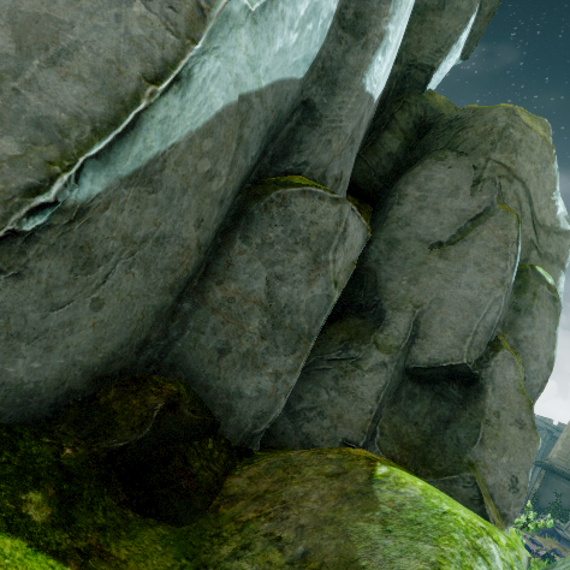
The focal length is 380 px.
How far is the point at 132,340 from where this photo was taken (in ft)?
12.5

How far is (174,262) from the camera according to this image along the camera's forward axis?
3.82 m

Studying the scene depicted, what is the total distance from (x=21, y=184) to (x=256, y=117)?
2.44 meters

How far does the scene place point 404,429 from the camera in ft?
20.0

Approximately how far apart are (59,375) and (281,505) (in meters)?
2.35

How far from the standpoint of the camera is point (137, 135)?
9.25 feet

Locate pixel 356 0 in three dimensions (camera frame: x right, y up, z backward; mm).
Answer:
(918, 3649, -5428)

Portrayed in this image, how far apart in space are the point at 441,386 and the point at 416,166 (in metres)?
4.42

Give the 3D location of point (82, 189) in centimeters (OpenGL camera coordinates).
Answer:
(-137, 63, -263)

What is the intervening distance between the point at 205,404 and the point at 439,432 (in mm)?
3849

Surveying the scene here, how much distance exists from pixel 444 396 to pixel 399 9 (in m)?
5.79

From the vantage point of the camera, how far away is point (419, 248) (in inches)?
279

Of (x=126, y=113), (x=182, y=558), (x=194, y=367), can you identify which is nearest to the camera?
(x=126, y=113)

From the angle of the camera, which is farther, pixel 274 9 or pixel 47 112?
pixel 274 9

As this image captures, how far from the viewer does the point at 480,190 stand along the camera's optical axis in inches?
289

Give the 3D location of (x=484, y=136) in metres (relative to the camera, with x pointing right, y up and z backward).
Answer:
(3.74, 2.75, -7.72)

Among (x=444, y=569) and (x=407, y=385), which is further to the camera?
(x=407, y=385)

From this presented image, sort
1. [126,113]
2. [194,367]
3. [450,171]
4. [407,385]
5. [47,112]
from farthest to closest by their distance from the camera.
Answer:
[450,171] → [407,385] → [194,367] → [126,113] → [47,112]

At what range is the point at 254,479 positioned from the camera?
3903 millimetres

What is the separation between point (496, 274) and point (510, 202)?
1.73m

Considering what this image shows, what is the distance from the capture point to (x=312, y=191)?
5044 millimetres

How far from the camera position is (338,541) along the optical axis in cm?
295
